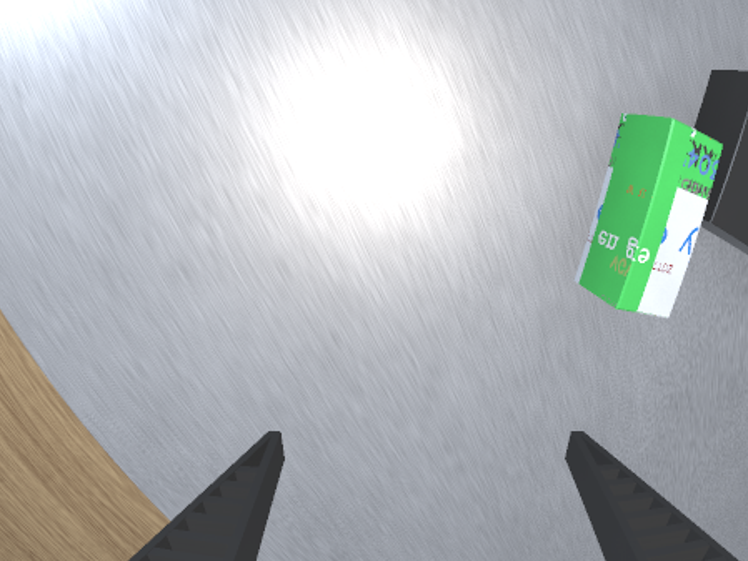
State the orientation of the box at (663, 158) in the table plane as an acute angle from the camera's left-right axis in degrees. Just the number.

78

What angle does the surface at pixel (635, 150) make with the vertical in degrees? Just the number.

0

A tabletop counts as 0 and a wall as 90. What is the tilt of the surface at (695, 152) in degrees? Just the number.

0

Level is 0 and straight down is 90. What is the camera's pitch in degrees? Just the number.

69

